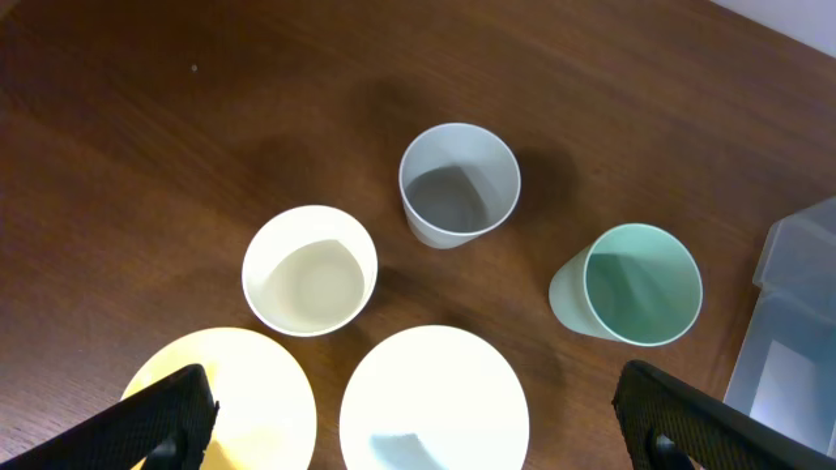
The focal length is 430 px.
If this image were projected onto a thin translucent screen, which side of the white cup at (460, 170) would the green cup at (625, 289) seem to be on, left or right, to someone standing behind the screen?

left

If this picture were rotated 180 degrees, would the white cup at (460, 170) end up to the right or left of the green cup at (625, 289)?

right

